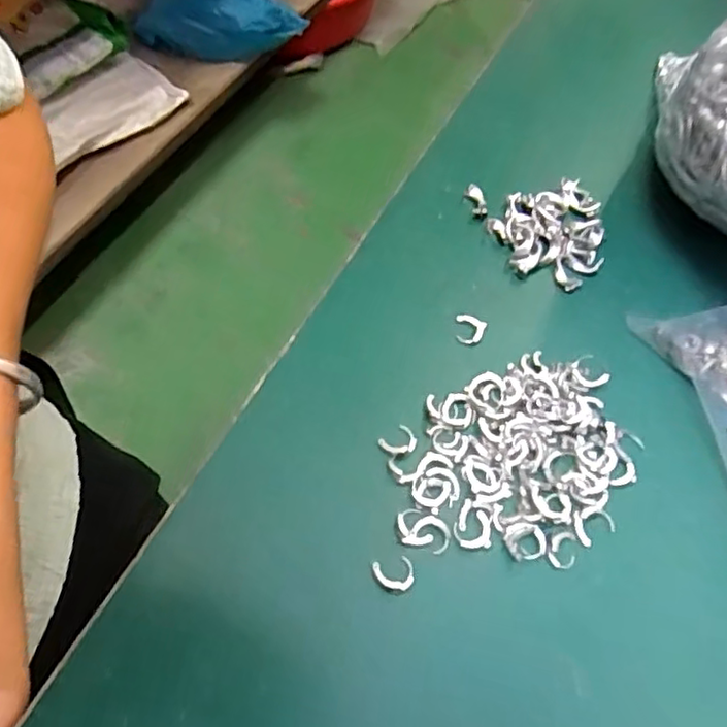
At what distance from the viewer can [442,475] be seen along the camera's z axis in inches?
10.55

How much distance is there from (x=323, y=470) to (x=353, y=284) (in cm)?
9.0

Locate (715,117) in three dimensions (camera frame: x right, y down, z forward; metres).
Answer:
(0.133, -0.094, 0.254)

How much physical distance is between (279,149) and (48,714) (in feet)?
4.009

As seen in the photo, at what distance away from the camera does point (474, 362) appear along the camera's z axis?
0.294 meters

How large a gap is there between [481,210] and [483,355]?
0.081 m

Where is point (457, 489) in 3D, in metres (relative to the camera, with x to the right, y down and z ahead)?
(0.036, 0.048, 0.267)

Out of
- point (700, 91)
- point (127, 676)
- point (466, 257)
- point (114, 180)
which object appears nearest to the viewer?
point (127, 676)

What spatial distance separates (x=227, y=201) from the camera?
126.5 cm

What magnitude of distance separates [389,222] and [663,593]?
0.191m

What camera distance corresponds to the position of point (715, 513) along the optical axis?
0.272 meters

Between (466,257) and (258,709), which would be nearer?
(258,709)

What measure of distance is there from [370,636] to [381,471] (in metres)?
0.059

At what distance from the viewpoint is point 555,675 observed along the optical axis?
9.56 inches

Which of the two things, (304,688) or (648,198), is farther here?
(648,198)

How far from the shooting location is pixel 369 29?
1415mm

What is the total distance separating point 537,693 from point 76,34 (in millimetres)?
1109

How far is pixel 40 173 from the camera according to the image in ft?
1.012

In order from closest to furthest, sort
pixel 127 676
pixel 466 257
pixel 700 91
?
pixel 127 676
pixel 700 91
pixel 466 257

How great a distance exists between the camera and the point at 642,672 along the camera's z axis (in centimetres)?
24.6

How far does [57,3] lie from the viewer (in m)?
0.969

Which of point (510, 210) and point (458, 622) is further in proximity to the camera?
point (510, 210)

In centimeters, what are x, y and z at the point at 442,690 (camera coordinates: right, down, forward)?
(2.6, 10.9, 23.8)
